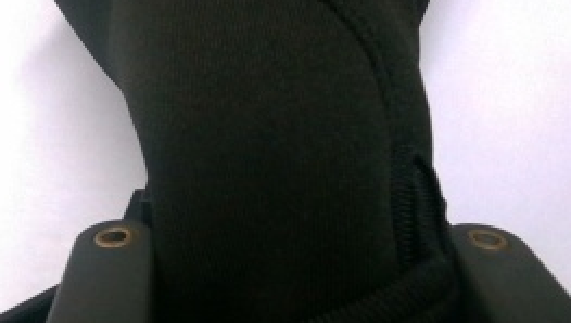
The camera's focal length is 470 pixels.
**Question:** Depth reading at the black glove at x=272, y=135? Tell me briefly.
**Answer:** Measured from the camera, the black glove at x=272, y=135 is 6.9cm away.

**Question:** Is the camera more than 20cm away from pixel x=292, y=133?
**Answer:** No.

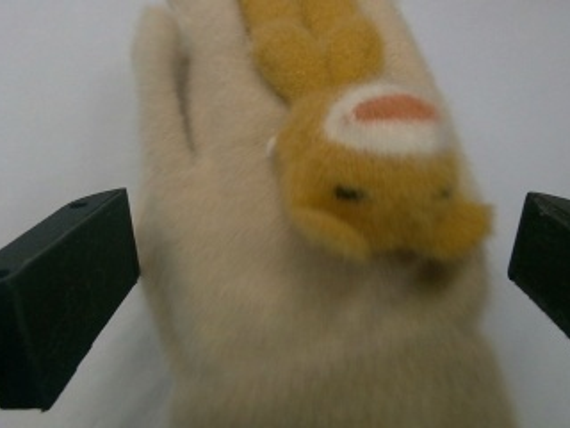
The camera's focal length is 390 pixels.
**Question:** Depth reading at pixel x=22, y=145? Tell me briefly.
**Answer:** Measured from the camera, pixel x=22, y=145 is 14.4cm away.

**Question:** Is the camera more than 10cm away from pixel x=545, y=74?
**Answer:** Yes.

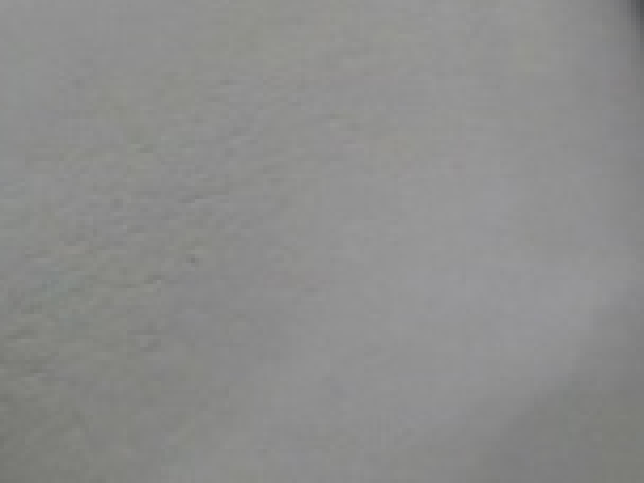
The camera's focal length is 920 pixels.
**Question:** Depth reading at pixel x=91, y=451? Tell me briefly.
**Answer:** Measured from the camera, pixel x=91, y=451 is 9.2cm away.

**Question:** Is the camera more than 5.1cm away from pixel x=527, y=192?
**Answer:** Yes.

